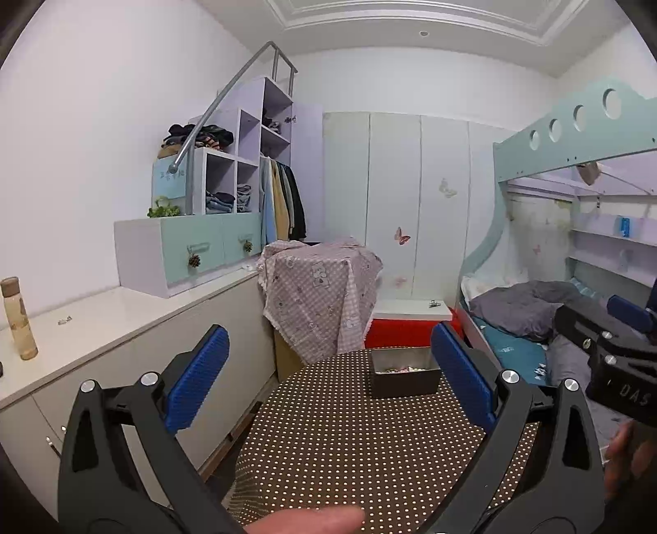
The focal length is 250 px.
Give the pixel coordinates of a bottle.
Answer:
(19,318)

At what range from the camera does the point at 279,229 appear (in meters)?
1.490

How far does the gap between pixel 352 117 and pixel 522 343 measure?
1923 millimetres

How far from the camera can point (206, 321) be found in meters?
0.849

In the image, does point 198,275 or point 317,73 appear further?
point 317,73

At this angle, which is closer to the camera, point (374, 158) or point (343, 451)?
point (343, 451)

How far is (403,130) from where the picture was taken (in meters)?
1.720

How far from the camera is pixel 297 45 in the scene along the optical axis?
167.5 centimetres

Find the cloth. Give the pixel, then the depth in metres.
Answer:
(349, 444), 0.328 metres

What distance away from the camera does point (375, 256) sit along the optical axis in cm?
174.8

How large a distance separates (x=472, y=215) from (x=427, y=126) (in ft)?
2.520

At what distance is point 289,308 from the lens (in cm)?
131.7

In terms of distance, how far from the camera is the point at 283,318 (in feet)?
4.362

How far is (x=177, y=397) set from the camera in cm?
6.2

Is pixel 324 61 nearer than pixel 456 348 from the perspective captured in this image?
No

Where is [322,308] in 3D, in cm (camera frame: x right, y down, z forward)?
(-3.4, 27.0, 126.2)

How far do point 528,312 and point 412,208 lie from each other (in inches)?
43.80

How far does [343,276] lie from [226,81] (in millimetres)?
1600

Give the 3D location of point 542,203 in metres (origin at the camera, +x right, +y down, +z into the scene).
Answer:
(1.775, -0.425, 1.529)
